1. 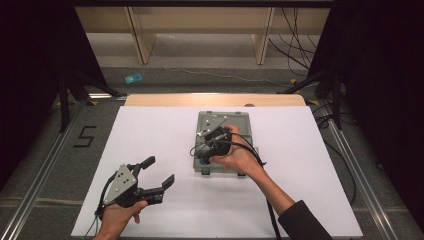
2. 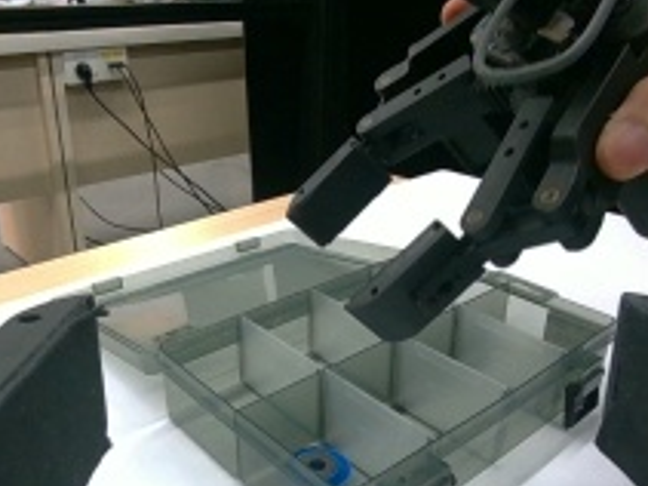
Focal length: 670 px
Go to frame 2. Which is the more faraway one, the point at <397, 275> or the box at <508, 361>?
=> The box at <508, 361>
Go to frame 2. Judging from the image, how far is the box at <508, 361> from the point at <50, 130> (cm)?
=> Around 109.5 cm
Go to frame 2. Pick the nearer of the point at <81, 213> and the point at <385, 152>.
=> The point at <385, 152>
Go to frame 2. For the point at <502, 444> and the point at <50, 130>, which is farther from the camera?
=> The point at <50, 130>
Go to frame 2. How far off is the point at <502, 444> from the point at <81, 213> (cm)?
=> Around 116.9 cm
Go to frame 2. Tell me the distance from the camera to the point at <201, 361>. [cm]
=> Around 33.0 cm
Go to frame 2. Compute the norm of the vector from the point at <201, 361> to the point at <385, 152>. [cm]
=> Around 14.4 cm
